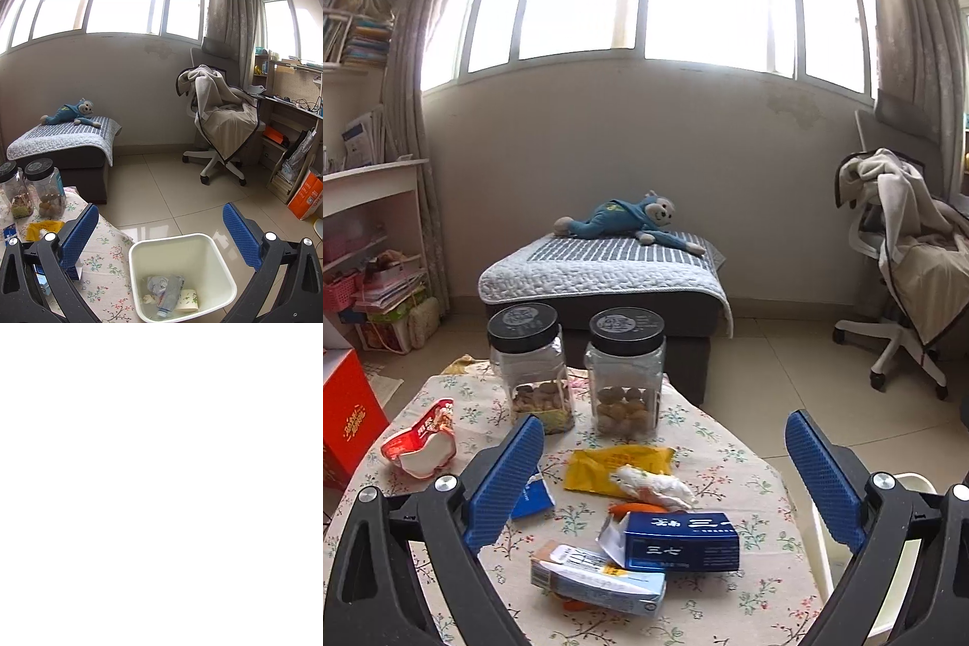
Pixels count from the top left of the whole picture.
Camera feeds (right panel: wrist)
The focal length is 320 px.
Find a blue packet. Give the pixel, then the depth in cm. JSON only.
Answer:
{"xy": [532, 500], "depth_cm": 30.2}

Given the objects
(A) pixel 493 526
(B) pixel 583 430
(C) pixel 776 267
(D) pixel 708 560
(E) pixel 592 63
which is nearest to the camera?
(A) pixel 493 526

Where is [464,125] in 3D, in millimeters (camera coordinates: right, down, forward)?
(-759, -807, 963)

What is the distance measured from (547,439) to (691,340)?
391 millimetres

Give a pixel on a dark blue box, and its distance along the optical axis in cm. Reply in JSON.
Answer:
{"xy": [684, 544], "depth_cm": 23.1}

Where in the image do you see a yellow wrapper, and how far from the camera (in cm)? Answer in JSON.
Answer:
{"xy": [614, 467], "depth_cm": 35.3}

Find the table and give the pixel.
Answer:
(723, 624)

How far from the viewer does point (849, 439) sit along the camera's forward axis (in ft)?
2.29

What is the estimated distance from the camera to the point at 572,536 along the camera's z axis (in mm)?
280

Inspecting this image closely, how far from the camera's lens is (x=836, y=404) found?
0.83 meters

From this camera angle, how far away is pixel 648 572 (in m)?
0.22

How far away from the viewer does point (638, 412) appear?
399 millimetres

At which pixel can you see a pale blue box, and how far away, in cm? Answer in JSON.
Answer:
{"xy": [599, 582], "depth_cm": 19.9}

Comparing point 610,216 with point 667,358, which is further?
point 610,216

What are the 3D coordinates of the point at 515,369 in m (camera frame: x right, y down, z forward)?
(-0.158, 0.054, 0.358)

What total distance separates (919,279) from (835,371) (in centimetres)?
46.0

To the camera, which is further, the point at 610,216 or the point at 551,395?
the point at 610,216

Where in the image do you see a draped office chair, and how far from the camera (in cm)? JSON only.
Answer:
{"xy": [914, 263], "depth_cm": 65.1}

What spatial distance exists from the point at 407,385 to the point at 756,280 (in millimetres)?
1410

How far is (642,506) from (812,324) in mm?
1251

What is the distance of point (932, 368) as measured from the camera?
2.664 ft

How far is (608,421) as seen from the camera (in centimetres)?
40.6

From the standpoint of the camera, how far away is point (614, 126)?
3.300 feet
